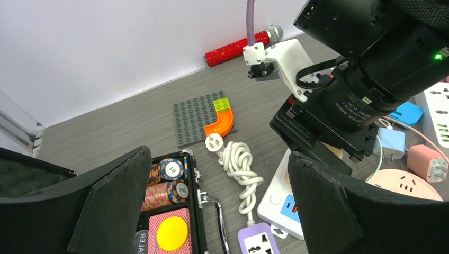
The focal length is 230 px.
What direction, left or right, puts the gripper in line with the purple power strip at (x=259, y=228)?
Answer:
right
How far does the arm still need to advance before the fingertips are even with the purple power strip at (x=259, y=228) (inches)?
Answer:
around 0.7in
